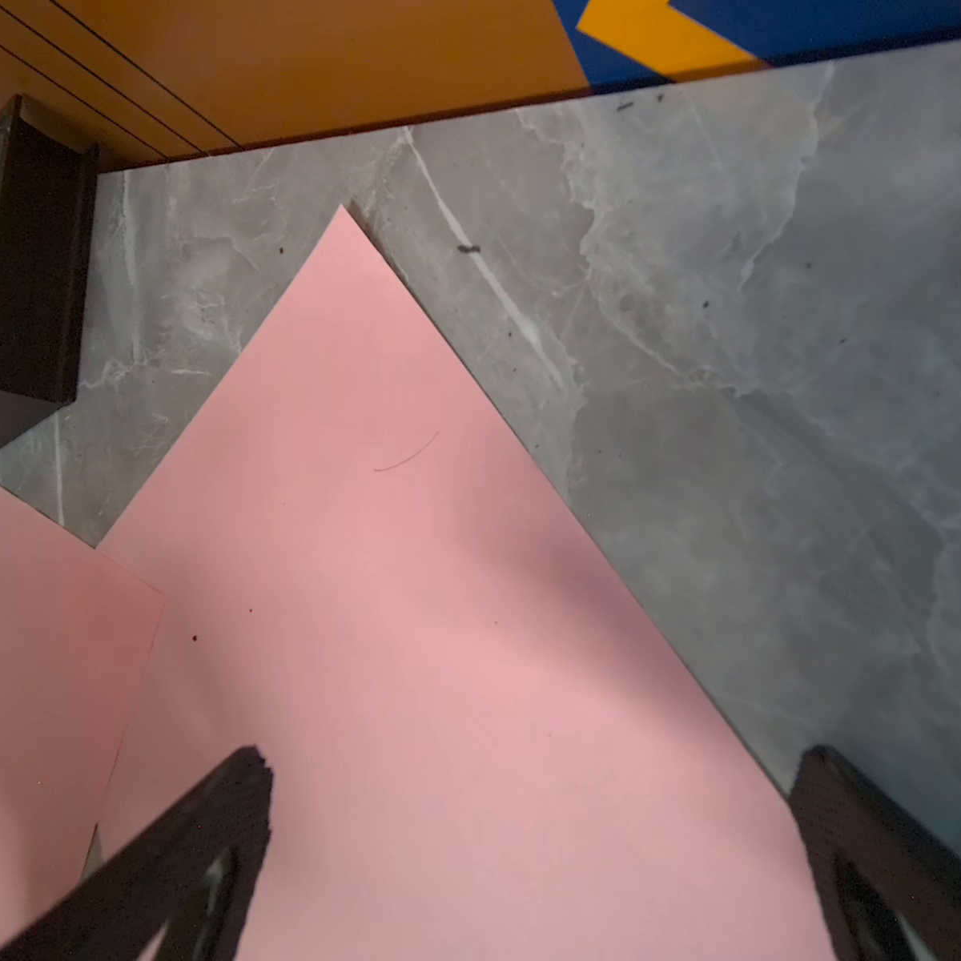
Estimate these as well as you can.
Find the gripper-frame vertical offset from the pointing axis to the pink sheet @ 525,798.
Down 3.5 cm.

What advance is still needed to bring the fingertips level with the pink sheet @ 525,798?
Around 2.0 cm.

